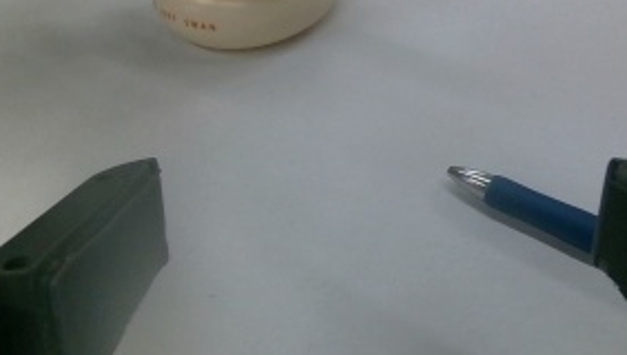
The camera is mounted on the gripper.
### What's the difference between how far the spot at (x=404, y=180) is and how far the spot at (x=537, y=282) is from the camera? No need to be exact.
about 0.03 meters

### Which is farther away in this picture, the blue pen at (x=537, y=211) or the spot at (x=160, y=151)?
the spot at (x=160, y=151)

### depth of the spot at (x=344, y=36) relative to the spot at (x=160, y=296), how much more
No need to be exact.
about 0.08 meters

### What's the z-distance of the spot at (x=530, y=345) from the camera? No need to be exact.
about 0.14 meters

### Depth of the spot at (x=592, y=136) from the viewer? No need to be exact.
about 0.18 meters

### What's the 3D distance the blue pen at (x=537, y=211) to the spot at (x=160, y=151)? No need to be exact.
about 0.15 meters

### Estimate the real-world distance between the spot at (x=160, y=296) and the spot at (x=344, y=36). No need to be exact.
about 0.15 meters

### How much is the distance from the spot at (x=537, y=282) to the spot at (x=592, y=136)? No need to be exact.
about 0.07 meters

